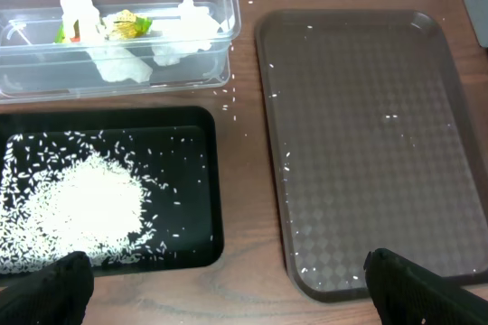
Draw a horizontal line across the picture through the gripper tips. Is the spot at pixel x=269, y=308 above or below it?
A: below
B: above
A
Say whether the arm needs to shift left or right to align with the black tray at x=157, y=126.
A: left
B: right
A
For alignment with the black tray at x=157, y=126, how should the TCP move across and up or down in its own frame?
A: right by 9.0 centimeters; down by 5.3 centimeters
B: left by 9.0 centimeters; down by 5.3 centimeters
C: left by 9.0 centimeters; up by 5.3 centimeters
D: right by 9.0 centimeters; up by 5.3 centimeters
B
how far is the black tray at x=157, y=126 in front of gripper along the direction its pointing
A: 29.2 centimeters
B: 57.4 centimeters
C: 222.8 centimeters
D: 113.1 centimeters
A
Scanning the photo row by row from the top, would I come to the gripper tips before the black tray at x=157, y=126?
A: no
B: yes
A
